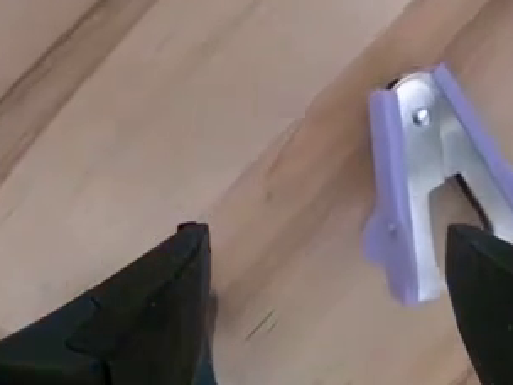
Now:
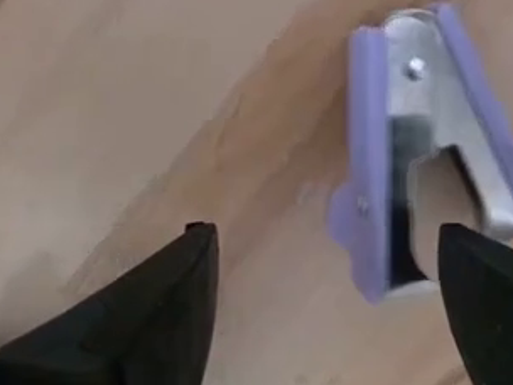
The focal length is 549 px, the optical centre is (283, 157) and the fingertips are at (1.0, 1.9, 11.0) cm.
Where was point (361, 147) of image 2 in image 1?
[387, 182]
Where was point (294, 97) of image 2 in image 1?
[327, 143]
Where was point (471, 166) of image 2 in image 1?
[474, 190]
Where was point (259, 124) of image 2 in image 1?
[298, 163]
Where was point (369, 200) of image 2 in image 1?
[395, 221]
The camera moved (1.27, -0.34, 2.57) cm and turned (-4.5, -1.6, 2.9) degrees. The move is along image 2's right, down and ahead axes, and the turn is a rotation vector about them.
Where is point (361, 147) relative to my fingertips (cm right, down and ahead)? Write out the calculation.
Same point in image 1: (387, 182)
Lens distortion: small
Without the rotation = (387, 182) rotated by (4.5, 1.6, -2.9) degrees = (403, 133)
Parallax in x = 403 − 361 = 42 px
Pixels from centre = 403 − 283 = 120 px
Depth = (focal length × move right − pixels from centre × move ahead) ÷ parallax = (549 × 1.27 − 120 × 2.57) ÷ 42 = (697.23 − 308.4) ÷ 42 = 388.83 ÷ 42 = 9.3 cm
Right of the camera = (x − centre x) × depth ÷ focal length = (361 − 283) × 9.3 ÷ 549 = 1.3 cm
Down from the camera = (y − centre y) × depth ÷ focal length = (147 − 157) × 9.3 ÷ 549 = -0.2 cm
From the fingertips = (right, down, depth) − fingertips = (1.3, -0.2, 9.3) − (1.0, 1.9, 11.0) = (0.3, -2.1, -1.7) cm
Is that point where the fingertips would close? no
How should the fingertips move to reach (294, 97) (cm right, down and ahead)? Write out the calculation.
Same point in image 1: (327, 143)
Lens distortion: small
Without the rotation = (327, 143) rotated by (4.5, 1.6, -2.9) degrees = (341, 97)
Parallax in x = 341 − 294 = 47 px
Pixels from centre = 341 − 283 = 58 px
Depth = (focal length × move right − pixels from centre × move ahead) ÷ parallax = (549 × 1.27 − 58 × 2.57) ÷ 47 = (697.23 − 149.06) ÷ 47 = 548.17 ÷ 47 = 11.7 cm
Right of the camera = (x − centre x) × depth ÷ focal length = (294 − 283) × 11.7 ÷ 549 = 0.2 cm
Down from the camera = (y − centre y) × depth ÷ focal length = (97 − 157) × 11.7 ÷ 549 = -1.3 cm
From the fingertips = (right, down, depth) − fingertips = (0.2, -1.3, 11.7) − (1.0, 1.9, 11.0) = (-0.8, -3.2, 0.7) cm
Is that point where the fingertips would close? no
